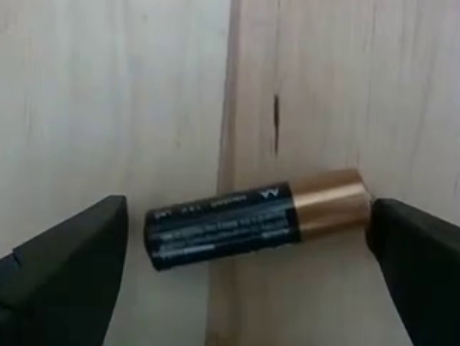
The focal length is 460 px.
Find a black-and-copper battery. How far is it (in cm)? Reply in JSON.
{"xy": [288, 213], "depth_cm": 9.6}
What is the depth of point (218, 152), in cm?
10.5
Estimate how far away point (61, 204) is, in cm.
10.7
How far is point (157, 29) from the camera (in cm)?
10.5
